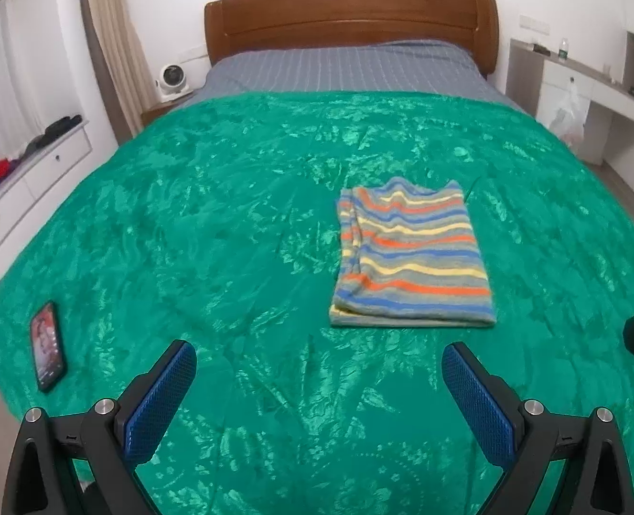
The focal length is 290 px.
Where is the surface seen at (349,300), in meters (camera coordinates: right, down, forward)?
(0.032, 0.042, 0.289)

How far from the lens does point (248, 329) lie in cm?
29.2

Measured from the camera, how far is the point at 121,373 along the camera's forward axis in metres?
0.25

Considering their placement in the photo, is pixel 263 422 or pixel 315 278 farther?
pixel 315 278

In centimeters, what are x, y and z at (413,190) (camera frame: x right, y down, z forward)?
(15.1, -10.5, 43.8)

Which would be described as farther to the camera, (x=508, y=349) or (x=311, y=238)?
(x=311, y=238)

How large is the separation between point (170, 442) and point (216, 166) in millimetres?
519

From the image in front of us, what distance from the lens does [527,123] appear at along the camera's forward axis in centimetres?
68.8

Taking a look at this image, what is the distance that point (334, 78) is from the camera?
116.1 cm

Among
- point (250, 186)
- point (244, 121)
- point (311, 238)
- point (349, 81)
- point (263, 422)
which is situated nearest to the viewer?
point (263, 422)

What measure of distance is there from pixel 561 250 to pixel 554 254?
0.073ft

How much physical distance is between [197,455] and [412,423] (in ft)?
0.61

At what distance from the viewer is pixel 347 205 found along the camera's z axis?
414 mm

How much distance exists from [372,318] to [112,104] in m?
2.28

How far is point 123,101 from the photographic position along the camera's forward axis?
1.54 metres

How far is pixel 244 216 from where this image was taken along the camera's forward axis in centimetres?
43.5

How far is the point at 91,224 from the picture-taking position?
47.3 centimetres

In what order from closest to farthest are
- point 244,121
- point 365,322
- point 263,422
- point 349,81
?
point 263,422 → point 365,322 → point 244,121 → point 349,81

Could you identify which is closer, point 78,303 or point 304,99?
point 78,303

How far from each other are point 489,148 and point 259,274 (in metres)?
0.57

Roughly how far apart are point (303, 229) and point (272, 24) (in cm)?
167.3

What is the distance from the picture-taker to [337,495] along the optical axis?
0.573 feet

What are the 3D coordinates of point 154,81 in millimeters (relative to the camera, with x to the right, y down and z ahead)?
(-1226, -1328, 1690)
